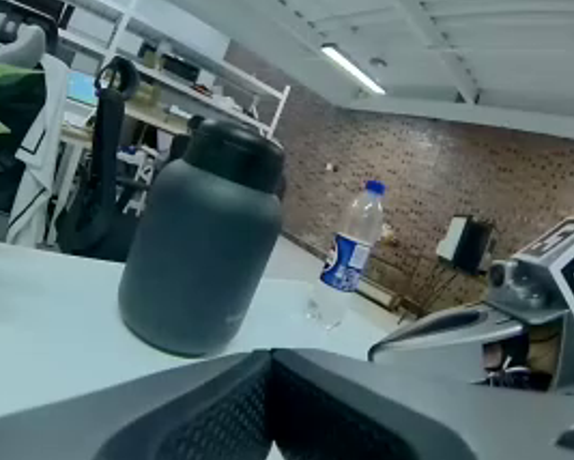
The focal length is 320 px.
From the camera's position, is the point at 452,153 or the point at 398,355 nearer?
the point at 398,355

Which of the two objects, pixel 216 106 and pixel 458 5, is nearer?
pixel 458 5

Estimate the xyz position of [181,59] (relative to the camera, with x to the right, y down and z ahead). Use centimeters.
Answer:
(-115.9, -188.4, 314.5)

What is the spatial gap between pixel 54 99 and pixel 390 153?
13.518 feet

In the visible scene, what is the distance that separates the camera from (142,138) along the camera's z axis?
9.928 ft

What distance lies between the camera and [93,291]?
320 mm

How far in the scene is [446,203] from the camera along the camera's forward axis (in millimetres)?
3728

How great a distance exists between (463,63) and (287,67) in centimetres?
230.5

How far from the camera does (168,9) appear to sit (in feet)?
11.327

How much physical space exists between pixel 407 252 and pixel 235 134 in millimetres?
3952

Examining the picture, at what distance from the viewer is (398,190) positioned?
163.48 inches

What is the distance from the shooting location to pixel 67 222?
113.5 cm

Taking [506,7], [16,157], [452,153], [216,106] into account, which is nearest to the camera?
[16,157]

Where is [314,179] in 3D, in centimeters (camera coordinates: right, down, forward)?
(44.7, -79.2, 504.5)

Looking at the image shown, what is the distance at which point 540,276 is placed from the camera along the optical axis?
0.640ft

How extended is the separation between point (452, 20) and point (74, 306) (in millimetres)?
3537

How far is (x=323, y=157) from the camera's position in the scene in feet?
16.521

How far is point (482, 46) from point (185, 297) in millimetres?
3717

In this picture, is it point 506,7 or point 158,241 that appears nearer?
point 158,241

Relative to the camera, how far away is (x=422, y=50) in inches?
129.70

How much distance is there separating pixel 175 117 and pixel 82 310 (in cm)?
304.7

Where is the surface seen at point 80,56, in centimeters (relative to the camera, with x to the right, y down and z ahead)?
(-203.4, -167.2, 253.2)

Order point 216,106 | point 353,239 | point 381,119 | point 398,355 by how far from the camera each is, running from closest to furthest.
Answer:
point 398,355
point 353,239
point 216,106
point 381,119
